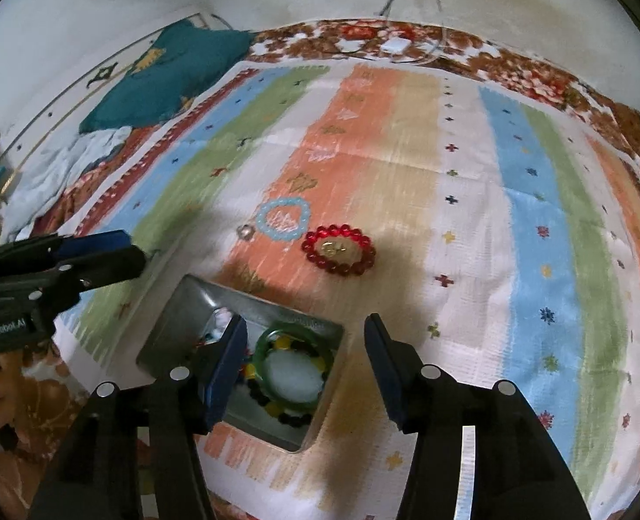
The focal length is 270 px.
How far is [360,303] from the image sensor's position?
0.249 metres

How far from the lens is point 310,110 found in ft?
1.492

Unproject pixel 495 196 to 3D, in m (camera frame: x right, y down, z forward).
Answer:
(0.234, -0.084, 0.295)

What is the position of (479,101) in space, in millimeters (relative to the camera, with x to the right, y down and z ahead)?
(359, -349, 441)

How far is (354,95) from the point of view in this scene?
1.556 feet

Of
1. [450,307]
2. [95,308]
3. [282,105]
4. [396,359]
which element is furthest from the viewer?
[282,105]

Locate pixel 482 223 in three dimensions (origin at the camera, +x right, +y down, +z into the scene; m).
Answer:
(0.195, -0.043, 0.277)

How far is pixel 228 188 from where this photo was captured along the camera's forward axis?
0.356 meters

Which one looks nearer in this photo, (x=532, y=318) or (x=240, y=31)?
(x=532, y=318)

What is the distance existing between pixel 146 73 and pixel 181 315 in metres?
0.843

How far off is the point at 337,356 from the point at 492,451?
12.5 cm

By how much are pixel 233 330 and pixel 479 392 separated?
0.095 metres

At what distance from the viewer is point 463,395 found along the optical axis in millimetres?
68

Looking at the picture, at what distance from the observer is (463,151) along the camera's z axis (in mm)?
352

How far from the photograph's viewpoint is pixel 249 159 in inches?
15.24

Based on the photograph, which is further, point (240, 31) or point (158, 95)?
point (240, 31)

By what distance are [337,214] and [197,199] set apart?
8.10 inches

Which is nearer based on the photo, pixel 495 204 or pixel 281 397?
pixel 281 397

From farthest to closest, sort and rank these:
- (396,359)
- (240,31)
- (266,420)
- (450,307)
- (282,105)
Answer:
1. (240,31)
2. (282,105)
3. (450,307)
4. (266,420)
5. (396,359)

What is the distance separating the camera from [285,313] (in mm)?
190

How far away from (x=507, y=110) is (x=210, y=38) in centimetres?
96.3

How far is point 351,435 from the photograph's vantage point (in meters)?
0.180

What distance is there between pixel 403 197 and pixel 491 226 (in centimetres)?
11.7
